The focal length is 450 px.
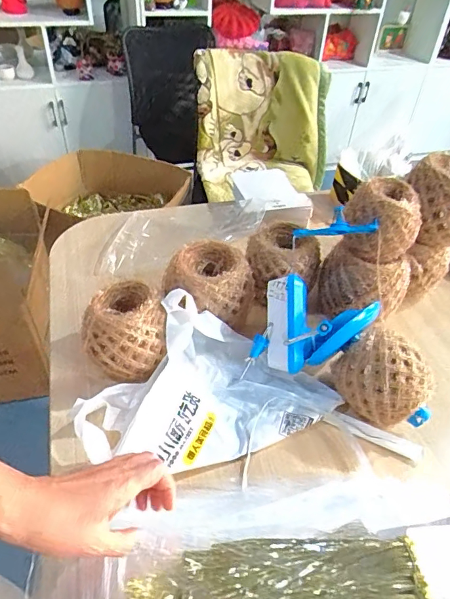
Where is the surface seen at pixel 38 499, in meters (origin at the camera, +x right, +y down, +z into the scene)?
(-0.149, 0.160, 0.355)

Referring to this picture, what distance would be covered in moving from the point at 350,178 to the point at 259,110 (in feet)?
2.69

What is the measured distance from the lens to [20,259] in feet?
4.54

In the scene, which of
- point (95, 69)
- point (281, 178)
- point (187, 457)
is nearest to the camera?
point (187, 457)

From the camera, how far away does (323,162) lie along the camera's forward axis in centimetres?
191.0

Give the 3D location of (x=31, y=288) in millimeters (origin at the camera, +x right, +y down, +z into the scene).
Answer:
(-592, -33, 1363)

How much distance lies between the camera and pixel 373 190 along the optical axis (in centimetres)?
71.3

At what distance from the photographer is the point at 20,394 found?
1486 mm

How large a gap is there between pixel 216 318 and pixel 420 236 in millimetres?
402

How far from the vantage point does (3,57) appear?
7.486ft

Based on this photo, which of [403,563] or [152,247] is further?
[152,247]

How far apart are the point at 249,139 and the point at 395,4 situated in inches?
41.30

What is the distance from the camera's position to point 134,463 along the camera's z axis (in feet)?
1.38

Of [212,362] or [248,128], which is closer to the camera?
[212,362]

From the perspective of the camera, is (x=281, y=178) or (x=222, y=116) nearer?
(x=281, y=178)

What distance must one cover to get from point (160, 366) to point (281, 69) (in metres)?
1.42

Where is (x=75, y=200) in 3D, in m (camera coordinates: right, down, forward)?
(-0.687, -0.455, 2.040)

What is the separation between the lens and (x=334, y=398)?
0.70 m

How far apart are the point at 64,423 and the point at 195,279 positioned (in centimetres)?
29.5

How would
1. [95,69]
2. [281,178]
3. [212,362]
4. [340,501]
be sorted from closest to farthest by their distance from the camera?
[340,501] < [212,362] < [281,178] < [95,69]

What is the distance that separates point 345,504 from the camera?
1.614ft

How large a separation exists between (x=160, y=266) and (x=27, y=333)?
2.009ft

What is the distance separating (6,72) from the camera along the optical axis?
7.022 ft
